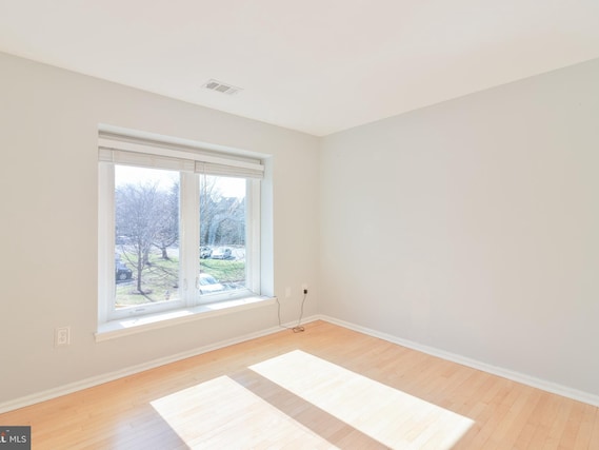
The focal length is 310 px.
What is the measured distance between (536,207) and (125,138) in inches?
132

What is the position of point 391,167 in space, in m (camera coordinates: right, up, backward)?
(0.96, 0.61, -3.31)

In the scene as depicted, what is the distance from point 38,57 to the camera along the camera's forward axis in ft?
6.84

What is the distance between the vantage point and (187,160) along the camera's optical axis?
9.87ft

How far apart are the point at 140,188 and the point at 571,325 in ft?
11.7

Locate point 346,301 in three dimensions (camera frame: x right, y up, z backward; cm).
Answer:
(56, -92, -374)

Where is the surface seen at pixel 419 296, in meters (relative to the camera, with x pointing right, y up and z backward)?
(1.17, -0.70, -3.08)

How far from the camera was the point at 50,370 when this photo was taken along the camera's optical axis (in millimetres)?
2166

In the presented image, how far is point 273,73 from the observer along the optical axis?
2335 millimetres

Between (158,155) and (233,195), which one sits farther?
(233,195)

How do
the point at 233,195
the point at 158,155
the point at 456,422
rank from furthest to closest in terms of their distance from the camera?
the point at 233,195 → the point at 158,155 → the point at 456,422

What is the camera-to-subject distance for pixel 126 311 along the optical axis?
9.10ft

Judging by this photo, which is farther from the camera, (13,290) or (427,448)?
(13,290)

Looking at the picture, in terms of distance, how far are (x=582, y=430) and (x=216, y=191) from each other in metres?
3.36

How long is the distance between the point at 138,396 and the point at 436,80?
322 cm

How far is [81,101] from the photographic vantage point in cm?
231

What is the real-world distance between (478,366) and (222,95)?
318 cm

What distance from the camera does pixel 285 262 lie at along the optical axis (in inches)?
145

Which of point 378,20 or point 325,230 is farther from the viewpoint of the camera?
point 325,230

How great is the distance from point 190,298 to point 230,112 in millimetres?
1912

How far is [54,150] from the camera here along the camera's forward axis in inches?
86.8

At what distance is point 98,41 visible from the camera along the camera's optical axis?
1915mm

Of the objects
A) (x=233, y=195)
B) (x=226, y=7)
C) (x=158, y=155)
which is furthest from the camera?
(x=233, y=195)
